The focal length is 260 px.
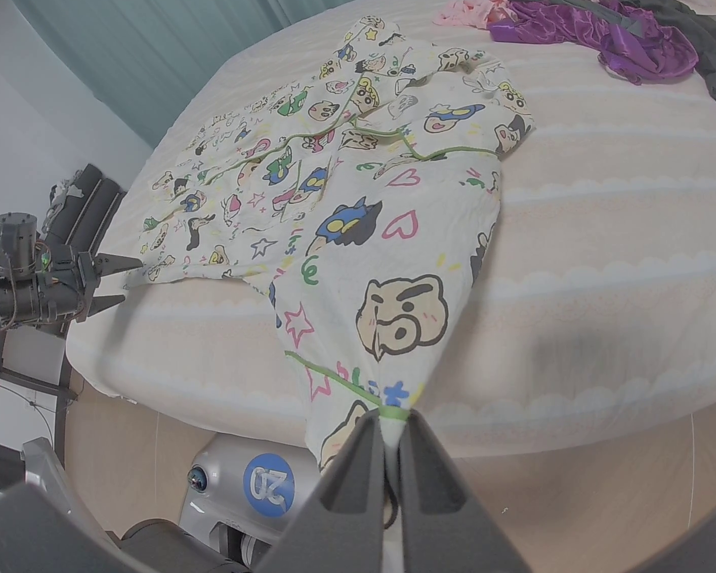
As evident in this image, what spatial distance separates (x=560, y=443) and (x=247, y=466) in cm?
42.4

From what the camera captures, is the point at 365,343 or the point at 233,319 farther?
the point at 233,319

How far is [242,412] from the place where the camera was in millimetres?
202

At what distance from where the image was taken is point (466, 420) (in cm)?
13.9

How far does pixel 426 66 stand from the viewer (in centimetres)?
26.0

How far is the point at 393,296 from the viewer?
0.371 ft

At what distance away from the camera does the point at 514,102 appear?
7.79 inches

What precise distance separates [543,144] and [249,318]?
0.308 meters

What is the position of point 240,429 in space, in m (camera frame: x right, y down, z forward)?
(-0.106, 0.126, 0.207)

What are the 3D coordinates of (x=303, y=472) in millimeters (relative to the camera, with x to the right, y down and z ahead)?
(-82, 263, 327)

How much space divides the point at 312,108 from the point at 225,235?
8.22 inches

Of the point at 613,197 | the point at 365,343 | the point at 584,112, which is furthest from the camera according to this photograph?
the point at 584,112

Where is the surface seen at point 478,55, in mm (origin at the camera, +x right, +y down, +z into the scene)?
(142, -286, 233)

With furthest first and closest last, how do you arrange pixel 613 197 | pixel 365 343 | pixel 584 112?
pixel 584 112, pixel 613 197, pixel 365 343

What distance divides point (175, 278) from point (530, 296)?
14.71 inches

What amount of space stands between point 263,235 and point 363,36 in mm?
417

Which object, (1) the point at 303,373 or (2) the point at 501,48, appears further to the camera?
(2) the point at 501,48

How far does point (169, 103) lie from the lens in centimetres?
149.9

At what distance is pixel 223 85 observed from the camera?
697 millimetres

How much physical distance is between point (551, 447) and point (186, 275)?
0.385 metres

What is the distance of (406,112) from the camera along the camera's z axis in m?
0.249

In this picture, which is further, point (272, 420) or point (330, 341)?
point (272, 420)

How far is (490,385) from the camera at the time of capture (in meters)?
0.139
